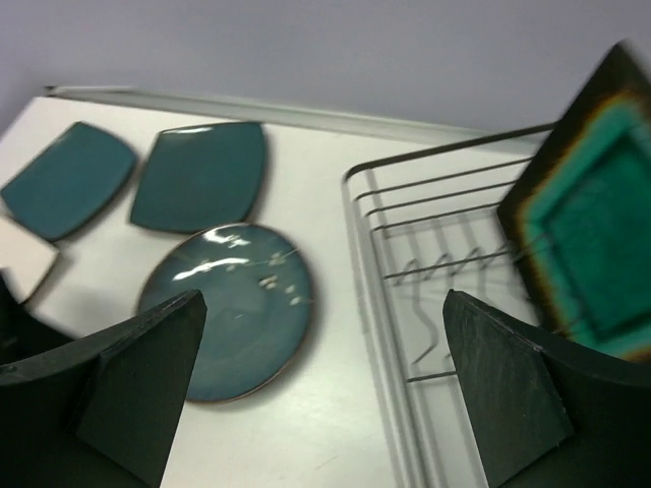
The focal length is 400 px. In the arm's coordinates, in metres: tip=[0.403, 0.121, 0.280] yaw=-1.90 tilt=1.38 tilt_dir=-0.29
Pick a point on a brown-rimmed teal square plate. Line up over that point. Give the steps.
Brown-rimmed teal square plate: at (590, 239)
Going straight down, the gripper lands at: (381, 404)
Gap right in the picture ≈ 0.179 m
Gap up in the picture ≈ 0.101 m
Picture right, in the arm's axes = (cos(yaw), sin(yaw)) = (cos(-1.90), sin(-1.90)) = (-0.323, -0.946)
Picture up, in the arm's axes = (-sin(yaw), cos(yaw)) = (0.946, -0.323)
Move = gap right × picture right + gap up × picture up = 0.179 × (-0.323, -0.946) + 0.101 × (0.946, -0.323) = (0.038, -0.202) m
New position = tip + move = (0.403, 0.121) + (0.038, -0.202) = (0.441, -0.081) m
Distance to move = √(0.038² + (-0.202)²) = 0.206 m
Lined up before moving (within 0.02 m)? 0.206 ≥ 0.02, so no
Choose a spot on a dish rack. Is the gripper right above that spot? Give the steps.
Dish rack: at (437, 208)
Going straight down, the gripper lands at: (381, 404)
Gap right in the picture ≈ 0.082 m
Gap up in the picture ≈ 0.216 m
Picture right, in the arm's axes = (cos(yaw), sin(yaw)) = (cos(-1.90), sin(-1.90)) = (-0.323, -0.946)
Picture up, in the arm's axes = (-sin(yaw), cos(yaw)) = (0.946, -0.323)
Move = gap right × picture right + gap up × picture up = 0.082 × (-0.323, -0.946) + 0.216 × (0.946, -0.323) = (0.178, -0.147) m
New position = tip + move = (0.403, 0.121) + (0.178, -0.147) = (0.581, -0.026) m
Distance to move = √(0.178² + (-0.147)²) = 0.231 m
Lined up (within 0.02 m)? 0.231 ≥ 0.02, so no
